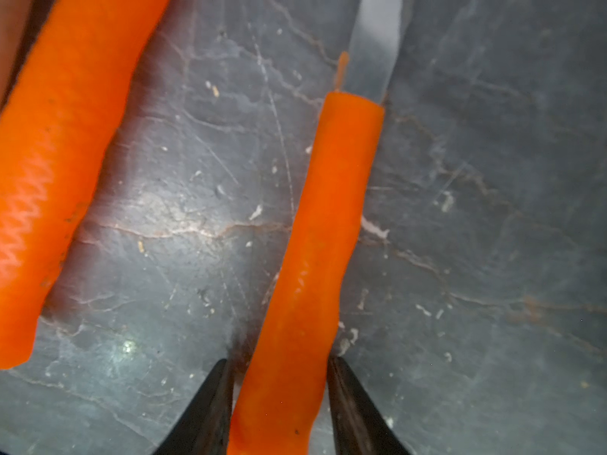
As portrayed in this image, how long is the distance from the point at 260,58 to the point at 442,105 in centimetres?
5.0

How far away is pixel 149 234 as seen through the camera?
0.261 ft

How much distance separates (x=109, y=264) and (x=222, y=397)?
5.6cm

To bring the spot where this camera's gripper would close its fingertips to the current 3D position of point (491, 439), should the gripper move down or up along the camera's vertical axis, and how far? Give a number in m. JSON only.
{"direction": "down", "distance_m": 0.028}

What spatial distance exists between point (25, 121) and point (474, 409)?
0.165 meters

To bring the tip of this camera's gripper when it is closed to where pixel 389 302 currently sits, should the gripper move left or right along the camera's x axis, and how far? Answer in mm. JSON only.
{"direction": "right", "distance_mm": 36}

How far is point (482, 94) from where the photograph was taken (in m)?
0.072

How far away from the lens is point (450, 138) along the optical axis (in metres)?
0.075

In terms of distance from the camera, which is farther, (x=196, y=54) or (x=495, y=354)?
(x=495, y=354)

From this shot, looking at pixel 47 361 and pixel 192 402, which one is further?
pixel 47 361

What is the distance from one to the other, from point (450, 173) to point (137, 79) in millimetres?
92

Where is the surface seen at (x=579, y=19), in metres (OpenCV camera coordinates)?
(0.066, -0.047, 0.068)

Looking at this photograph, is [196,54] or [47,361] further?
[47,361]

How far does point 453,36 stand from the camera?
0.068 metres

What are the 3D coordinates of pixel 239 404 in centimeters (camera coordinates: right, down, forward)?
(-2.1, 5.4, 8.1)

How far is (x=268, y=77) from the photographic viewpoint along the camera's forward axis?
0.224 feet

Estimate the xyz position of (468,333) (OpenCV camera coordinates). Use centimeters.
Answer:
(5.6, 3.4, 9.3)

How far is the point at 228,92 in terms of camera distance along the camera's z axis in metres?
0.069

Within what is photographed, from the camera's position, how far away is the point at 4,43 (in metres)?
0.053

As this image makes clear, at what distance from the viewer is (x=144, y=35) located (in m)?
0.058

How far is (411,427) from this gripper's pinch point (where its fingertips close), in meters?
0.057

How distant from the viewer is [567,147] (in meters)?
0.076

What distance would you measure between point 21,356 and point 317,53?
0.126 m

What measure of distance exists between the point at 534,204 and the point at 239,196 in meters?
0.088

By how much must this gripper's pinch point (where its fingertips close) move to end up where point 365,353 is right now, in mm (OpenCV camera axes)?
(30, -8, 0)
